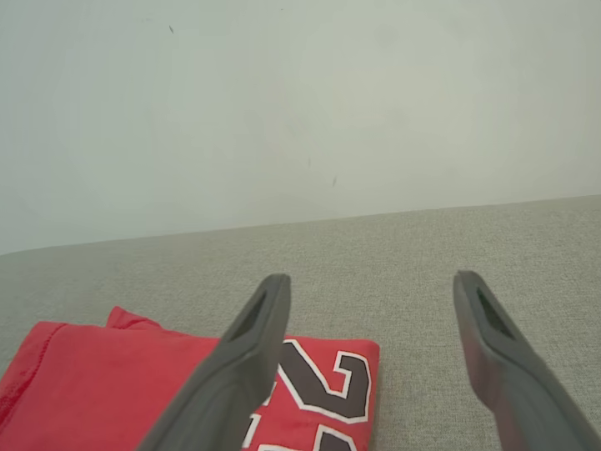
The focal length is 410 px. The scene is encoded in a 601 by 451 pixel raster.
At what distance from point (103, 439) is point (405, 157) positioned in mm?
522

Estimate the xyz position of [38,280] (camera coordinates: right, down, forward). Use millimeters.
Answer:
(-286, 63, 508)

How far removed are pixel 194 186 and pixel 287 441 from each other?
1.963ft

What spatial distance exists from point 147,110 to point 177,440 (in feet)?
2.28

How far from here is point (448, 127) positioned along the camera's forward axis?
579 millimetres

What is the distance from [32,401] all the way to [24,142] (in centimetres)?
65.2

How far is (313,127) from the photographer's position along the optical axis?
635 millimetres

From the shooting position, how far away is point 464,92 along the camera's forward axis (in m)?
0.56

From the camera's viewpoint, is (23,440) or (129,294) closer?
(23,440)

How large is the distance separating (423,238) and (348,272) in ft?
0.29

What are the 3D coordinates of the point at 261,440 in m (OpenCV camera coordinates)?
(-0.018, 0.095, 0.177)

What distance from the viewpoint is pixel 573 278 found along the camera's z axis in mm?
274

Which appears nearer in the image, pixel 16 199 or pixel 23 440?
pixel 23 440

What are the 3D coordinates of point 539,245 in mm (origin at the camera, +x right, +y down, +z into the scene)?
(209, 15, 328)

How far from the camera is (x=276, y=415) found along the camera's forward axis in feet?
0.61

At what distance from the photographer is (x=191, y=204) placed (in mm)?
744

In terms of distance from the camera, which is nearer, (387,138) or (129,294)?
(129,294)

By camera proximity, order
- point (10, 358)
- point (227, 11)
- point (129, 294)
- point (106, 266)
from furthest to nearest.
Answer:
point (227, 11)
point (106, 266)
point (129, 294)
point (10, 358)

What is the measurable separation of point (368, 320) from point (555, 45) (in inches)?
18.42

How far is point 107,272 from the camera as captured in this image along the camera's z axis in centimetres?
48.1

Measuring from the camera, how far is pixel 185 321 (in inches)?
13.62

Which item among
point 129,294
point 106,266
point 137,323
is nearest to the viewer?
point 137,323

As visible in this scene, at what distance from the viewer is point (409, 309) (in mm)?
287
